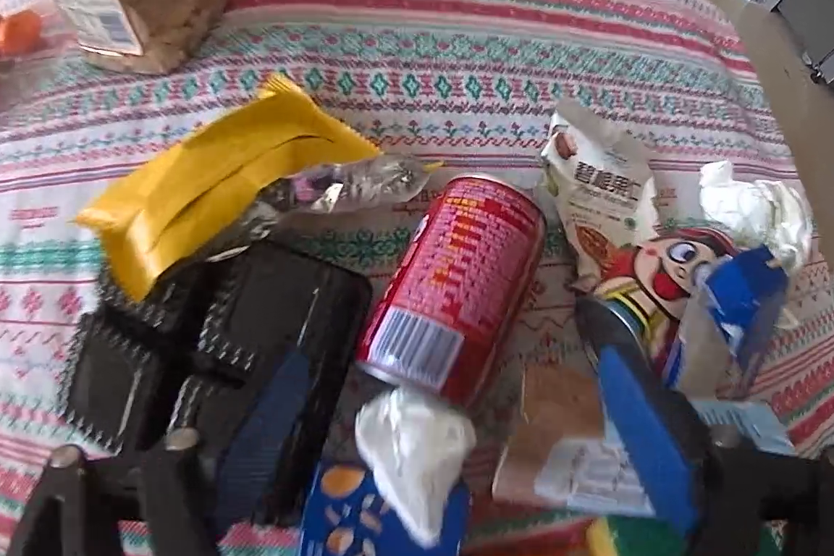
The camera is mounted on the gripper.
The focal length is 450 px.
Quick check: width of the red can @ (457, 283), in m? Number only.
0.043
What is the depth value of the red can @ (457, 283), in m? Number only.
0.143
